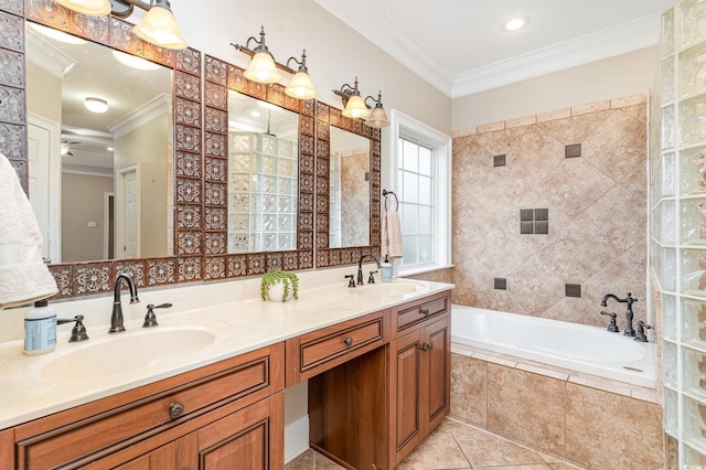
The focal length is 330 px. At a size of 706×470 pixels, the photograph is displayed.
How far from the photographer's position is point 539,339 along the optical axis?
2811 millimetres

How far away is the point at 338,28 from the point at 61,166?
1742 millimetres

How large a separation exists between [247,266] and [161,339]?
54 cm

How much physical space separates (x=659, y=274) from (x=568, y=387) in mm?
798

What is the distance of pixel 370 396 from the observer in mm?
1681

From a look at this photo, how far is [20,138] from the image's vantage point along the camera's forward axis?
105 cm

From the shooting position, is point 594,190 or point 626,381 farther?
point 594,190

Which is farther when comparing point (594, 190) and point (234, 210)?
point (594, 190)

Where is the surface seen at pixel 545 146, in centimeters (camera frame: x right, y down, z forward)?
(168, -77, 288)

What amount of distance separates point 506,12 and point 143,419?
9.62 ft

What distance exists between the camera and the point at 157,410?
2.71ft

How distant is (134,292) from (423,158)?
2736mm

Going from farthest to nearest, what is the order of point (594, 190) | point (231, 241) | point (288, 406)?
point (594, 190) > point (288, 406) > point (231, 241)

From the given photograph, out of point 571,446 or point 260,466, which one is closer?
point 260,466

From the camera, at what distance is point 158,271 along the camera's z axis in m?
1.34

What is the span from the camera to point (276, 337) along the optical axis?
110cm

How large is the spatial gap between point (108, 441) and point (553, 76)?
3.61m

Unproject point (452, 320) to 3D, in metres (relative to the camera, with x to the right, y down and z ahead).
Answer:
(0.93, 0.80, 3.10)

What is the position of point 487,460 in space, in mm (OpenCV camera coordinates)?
(764, 1285, 1885)

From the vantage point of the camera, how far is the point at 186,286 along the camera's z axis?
4.67 feet

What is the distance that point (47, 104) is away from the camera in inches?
44.1

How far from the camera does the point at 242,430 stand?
1.01 m

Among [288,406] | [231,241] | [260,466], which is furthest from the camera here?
[288,406]
